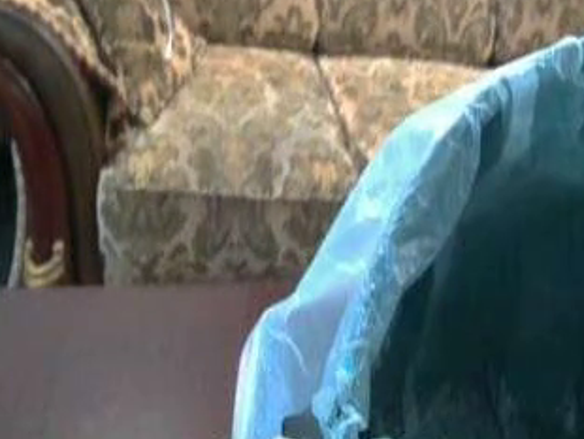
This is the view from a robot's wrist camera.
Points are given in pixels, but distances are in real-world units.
line length the point at (183, 106) to the point at (511, 221): 112.1 centimeters
farther from camera (the point at (460, 151) vs the point at (53, 29)): The point at (53, 29)
straight-line distance the point at (136, 174) to the point at (404, 70): 80.6 centimeters
more distant of the point at (511, 221) / the point at (522, 6): The point at (522, 6)
